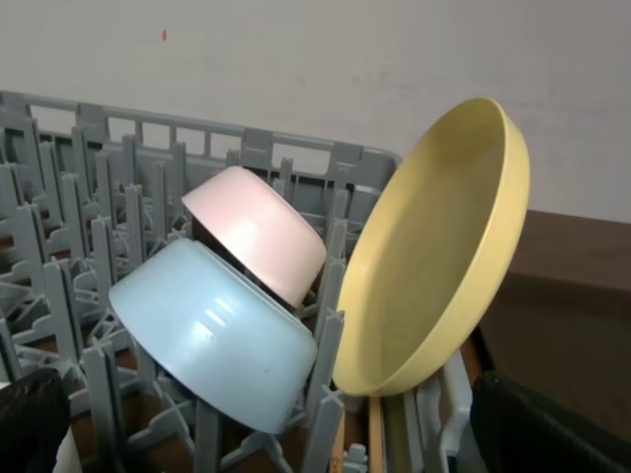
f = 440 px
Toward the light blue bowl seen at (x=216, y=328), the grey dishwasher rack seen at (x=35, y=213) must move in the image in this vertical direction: down.
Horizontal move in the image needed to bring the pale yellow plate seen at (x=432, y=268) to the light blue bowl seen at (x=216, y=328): left.
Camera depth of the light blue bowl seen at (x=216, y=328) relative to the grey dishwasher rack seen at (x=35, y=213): closer.
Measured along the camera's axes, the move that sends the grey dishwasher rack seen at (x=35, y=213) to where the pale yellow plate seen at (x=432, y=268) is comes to 271 millimeters to the right, 37 millimeters down and 24 millimeters back.
